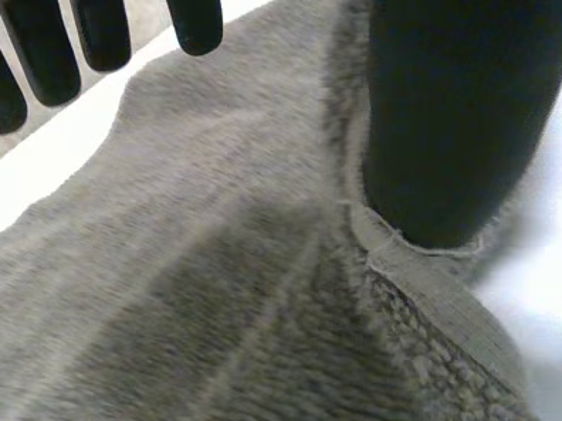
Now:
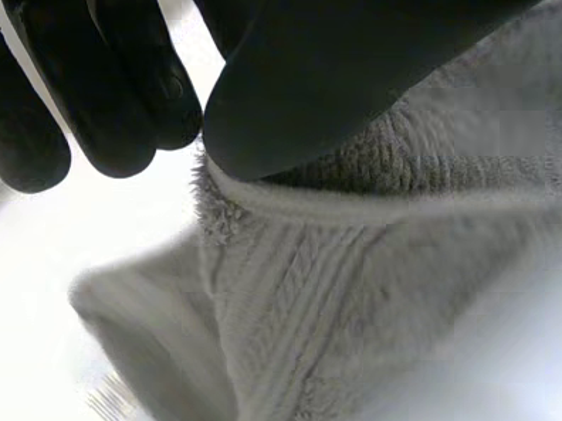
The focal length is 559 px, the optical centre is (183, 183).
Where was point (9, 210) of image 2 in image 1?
out of view
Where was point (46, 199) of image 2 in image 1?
out of view
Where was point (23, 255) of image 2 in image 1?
out of view
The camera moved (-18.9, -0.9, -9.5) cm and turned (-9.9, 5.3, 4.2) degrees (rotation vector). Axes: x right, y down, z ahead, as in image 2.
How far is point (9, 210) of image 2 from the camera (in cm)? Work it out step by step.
Match in image 1: out of view, so can't triangulate
Depth by eye ≈ 68.6 cm
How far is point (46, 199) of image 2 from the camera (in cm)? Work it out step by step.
Match in image 1: out of view, so can't triangulate
Depth by eye ≈ 65.7 cm
